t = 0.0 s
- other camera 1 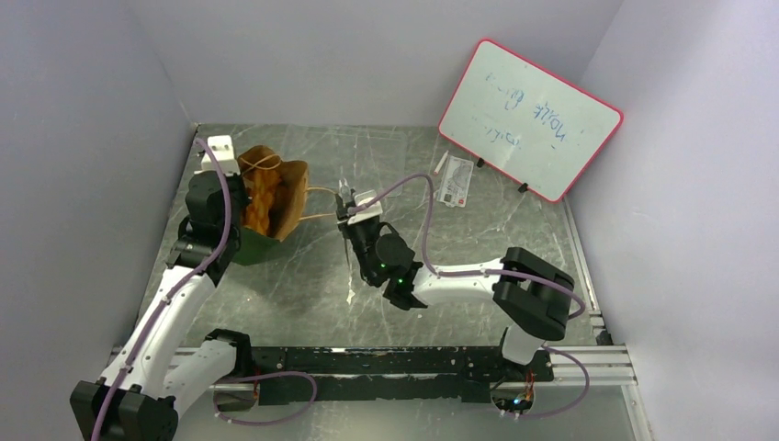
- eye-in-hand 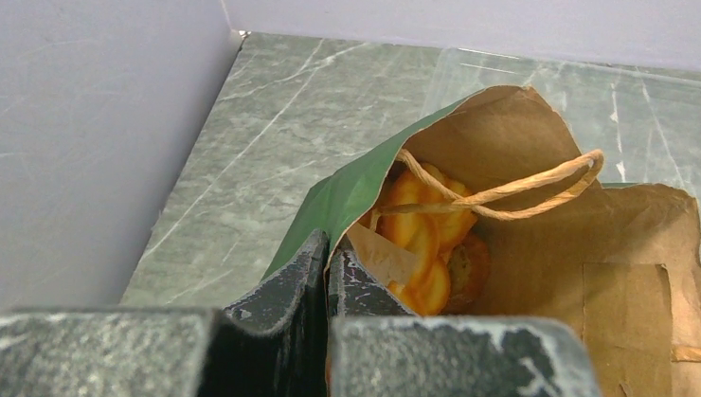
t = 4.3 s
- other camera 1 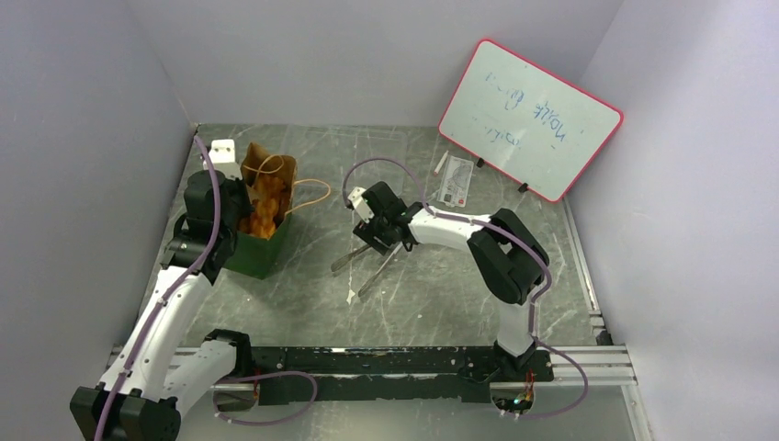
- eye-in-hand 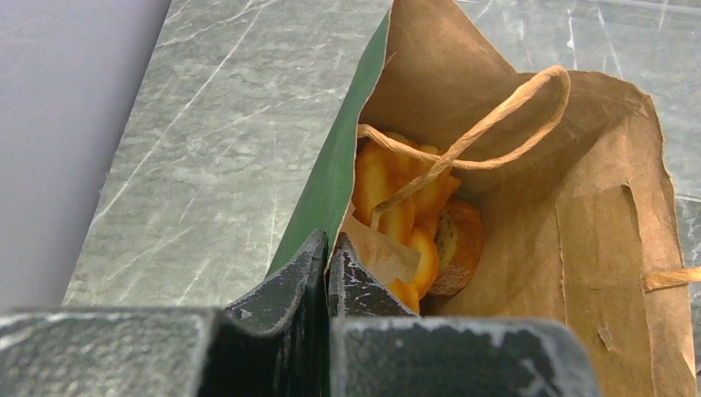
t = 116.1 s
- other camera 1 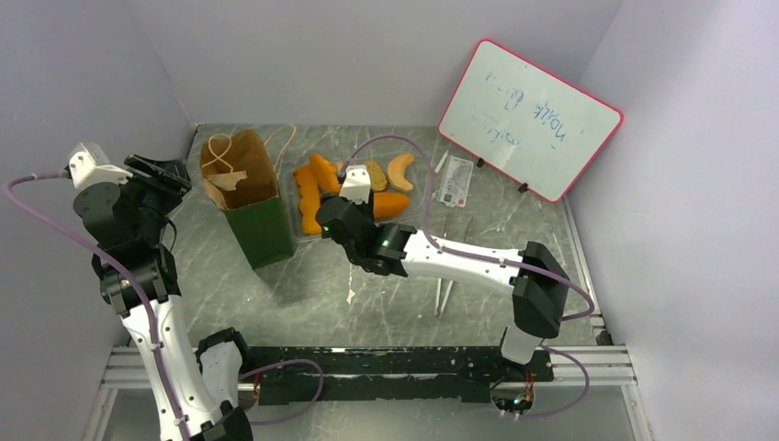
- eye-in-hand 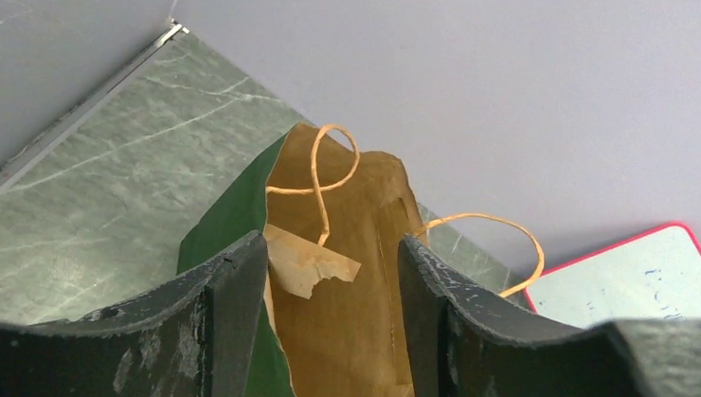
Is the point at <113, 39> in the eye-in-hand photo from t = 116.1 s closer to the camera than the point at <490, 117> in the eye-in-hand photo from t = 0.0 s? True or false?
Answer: False
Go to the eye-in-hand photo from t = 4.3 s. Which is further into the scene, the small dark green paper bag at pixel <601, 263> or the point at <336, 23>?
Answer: point at <336, 23>
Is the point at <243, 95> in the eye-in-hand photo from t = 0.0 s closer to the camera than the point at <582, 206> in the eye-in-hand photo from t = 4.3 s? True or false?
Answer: False
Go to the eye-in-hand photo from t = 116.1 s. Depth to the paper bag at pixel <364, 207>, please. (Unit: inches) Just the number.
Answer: 15.3
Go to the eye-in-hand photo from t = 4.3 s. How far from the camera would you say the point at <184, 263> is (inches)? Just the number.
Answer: 15.7
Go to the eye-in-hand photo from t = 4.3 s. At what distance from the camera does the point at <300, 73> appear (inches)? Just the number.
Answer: 18.7
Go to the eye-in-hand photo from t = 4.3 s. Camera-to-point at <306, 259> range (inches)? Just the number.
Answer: 4.5
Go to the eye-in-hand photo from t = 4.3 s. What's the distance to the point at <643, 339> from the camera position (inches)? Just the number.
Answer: 6.7
